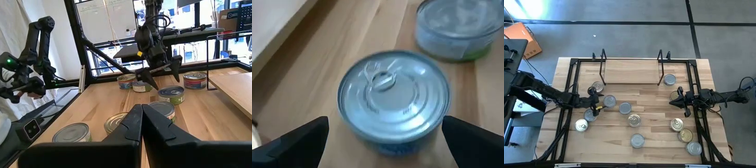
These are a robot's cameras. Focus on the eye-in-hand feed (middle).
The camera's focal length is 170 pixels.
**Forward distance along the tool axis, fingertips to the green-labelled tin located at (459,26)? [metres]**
0.082 metres

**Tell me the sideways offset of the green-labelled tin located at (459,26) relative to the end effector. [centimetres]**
right 7.6 centimetres

